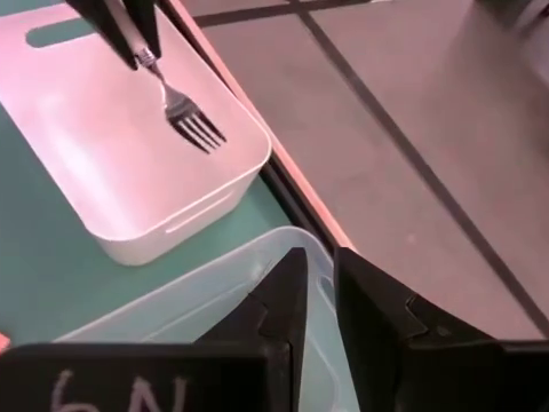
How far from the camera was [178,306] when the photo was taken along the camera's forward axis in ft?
0.958

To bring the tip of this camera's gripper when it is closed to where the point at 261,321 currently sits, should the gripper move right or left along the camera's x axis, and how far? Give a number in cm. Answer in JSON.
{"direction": "left", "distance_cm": 1.8}

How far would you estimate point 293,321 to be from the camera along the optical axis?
2.57 inches

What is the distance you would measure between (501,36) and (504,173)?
44.33 inches

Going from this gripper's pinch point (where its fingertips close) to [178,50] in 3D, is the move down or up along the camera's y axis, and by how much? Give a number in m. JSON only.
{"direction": "up", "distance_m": 0.147}

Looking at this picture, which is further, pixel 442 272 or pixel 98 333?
pixel 442 272

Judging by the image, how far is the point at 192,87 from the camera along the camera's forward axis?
0.320 meters

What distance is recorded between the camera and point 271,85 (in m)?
1.588

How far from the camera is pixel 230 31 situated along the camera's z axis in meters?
1.673

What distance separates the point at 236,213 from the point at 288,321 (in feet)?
0.900

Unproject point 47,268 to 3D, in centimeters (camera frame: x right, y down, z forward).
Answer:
(-16.8, 4.6, 28.2)

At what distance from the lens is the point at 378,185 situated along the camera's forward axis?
148.3 centimetres

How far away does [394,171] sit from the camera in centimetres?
153.8

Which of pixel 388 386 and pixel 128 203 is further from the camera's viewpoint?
pixel 128 203

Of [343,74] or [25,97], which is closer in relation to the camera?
[25,97]

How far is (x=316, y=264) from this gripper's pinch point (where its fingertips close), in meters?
0.173

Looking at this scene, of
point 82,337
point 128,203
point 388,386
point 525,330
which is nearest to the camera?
point 388,386

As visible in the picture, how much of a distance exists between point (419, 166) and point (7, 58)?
1.540m

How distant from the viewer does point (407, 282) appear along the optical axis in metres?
1.320

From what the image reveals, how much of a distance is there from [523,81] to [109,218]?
2.491 m

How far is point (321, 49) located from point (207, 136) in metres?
1.696

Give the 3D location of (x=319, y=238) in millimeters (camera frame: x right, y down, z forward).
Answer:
(41, 29, 336)

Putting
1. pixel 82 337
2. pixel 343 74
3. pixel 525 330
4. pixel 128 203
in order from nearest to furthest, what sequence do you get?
pixel 82 337 < pixel 128 203 < pixel 525 330 < pixel 343 74

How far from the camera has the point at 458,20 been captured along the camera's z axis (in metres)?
2.209

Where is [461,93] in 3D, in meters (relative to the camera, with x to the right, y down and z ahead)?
(0.981, -0.591, 1.889)

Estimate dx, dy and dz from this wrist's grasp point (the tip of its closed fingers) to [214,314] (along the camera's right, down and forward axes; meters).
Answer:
(-0.063, 0.067, 0.187)

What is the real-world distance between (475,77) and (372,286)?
231.0cm
